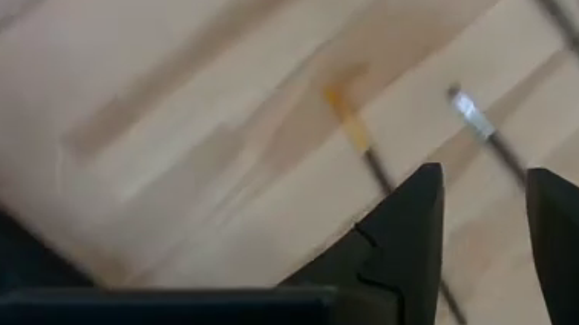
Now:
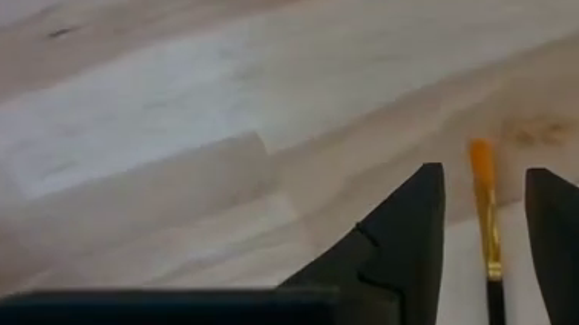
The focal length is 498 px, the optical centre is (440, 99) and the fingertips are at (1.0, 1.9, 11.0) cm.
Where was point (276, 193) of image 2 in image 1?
[243, 151]
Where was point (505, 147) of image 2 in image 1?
[340, 85]
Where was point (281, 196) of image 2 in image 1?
[246, 152]
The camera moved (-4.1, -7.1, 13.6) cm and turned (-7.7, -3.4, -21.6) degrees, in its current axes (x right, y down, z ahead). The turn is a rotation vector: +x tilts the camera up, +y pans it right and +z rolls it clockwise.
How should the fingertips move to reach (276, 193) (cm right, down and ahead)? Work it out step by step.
Match in image 1: (243, 151)
Lens distortion: small
Without the rotation = (243, 151) rotated by (7.7, 3.4, 21.6) degrees = (282, 16)
Shift in y = 16 - 193 = -177 px
Pixels from centre = 16 - 99 = -83 px
Depth = (focal length * move down - pixels from centre * move ahead) / shift = (498 * (-7.1) - (-83) * 13.6) / (-177) = (-3535.8 - (-1128.8)) / (-177) = -2407 / (-177) = 13.6 cm
Right of the camera = (x - centre x) * depth / focal length = (276 - 440) * 13.6 / 498 = -4.5 cm
Down from the camera = (y - centre y) * depth / focal length = (193 - 99) * 13.6 / 498 = 2.6 cm
From the fingertips = (right, down, depth) - fingertips = (-4.5, 2.6, 13.6) - (1.0, 1.9, 11.0) = (-5.5, 0.7, 2.6) cm
Between the fingers? no
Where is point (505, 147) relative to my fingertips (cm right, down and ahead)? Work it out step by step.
Match in image 1: (340, 85)
Lens distortion: small
Without the rotation = (340, 85) rotated by (7.7, 3.4, 21.6) degrees = (393, -11)
Shift in y = -11 - 147 = -158 px
Pixels from centre = -11 - 99 = -110 px
Depth = (focal length * move down - pixels from centre * move ahead) / shift = (498 * (-7.1) - (-110) * 13.6) / (-158) = (-3535.8 - (-1496)) / (-158) = -2039.8 / (-158) = 12.9 cm
Right of the camera = (x - centre x) * depth / focal length = (505 - 440) * 12.9 / 498 = 1.7 cm
Down from the camera = (y - centre y) * depth / focal length = (147 - 99) * 12.9 / 498 = 1.2 cm
From the fingertips = (right, down, depth) - fingertips = (1.7, 1.2, 12.9) - (1.0, 1.9, 11.0) = (0.7, -0.7, 1.9) cm
Between the fingers? no
